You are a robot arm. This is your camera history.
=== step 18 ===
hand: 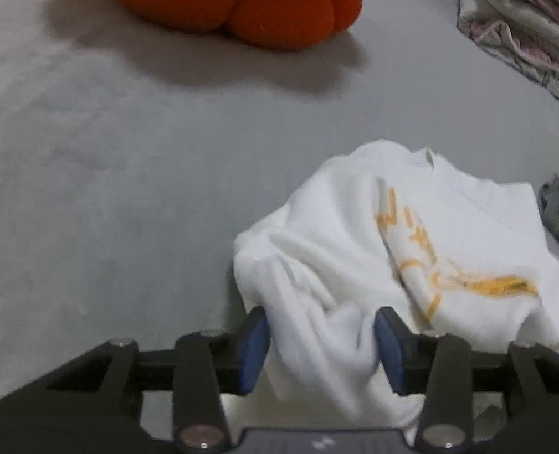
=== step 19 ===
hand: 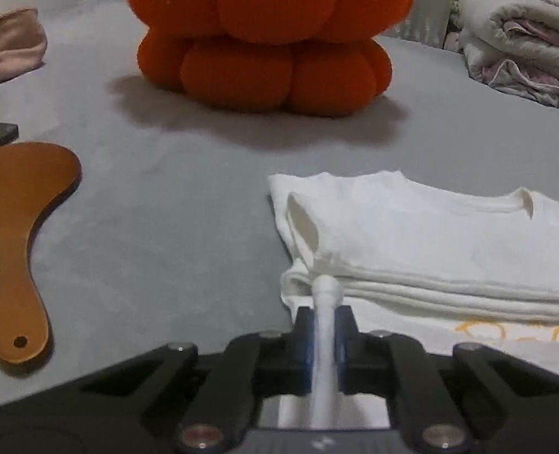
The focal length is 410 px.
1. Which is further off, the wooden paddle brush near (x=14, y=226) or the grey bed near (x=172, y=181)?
the grey bed
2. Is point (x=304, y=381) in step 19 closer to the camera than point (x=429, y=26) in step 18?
yes
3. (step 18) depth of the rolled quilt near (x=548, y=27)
roughly 68.9 centimeters
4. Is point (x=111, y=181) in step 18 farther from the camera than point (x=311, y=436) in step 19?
yes
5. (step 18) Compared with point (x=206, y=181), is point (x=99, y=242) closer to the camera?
yes
